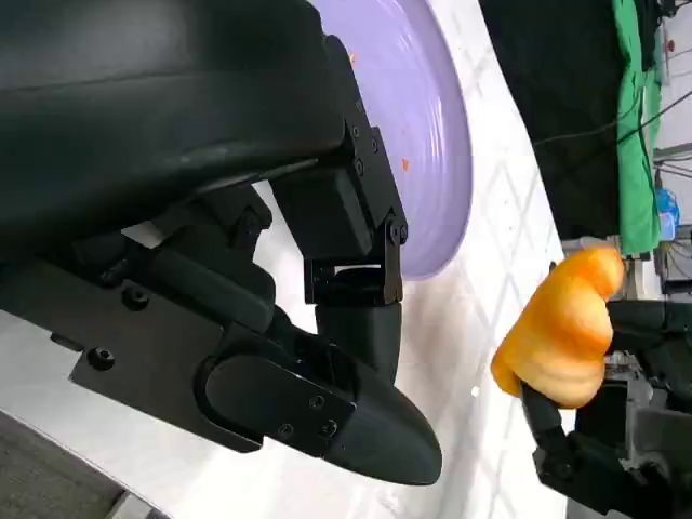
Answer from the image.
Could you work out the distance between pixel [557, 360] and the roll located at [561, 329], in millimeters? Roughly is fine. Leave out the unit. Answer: 19
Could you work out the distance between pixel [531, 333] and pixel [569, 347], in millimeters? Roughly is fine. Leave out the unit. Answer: 20
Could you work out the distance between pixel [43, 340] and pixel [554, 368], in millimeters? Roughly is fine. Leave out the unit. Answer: 227
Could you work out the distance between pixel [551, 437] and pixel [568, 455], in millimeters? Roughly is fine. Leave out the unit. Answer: 14
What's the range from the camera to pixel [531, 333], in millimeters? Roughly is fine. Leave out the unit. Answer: 233
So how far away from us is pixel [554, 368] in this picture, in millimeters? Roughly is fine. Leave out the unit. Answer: 226
